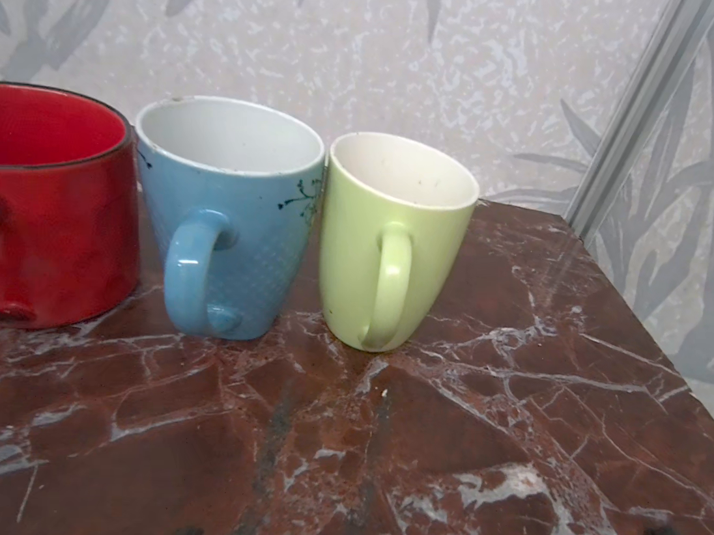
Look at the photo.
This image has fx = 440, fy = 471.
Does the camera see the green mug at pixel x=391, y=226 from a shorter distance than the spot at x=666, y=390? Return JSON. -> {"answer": true}
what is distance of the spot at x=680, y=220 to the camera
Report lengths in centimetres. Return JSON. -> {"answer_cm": 40.1}
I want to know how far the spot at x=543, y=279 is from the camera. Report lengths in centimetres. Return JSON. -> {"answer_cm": 38.2}
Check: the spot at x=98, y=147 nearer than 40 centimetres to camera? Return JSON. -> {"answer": true}
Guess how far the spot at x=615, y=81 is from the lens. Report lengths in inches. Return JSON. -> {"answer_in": 18.2}
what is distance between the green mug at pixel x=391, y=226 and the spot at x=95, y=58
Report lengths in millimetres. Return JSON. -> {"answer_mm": 387}
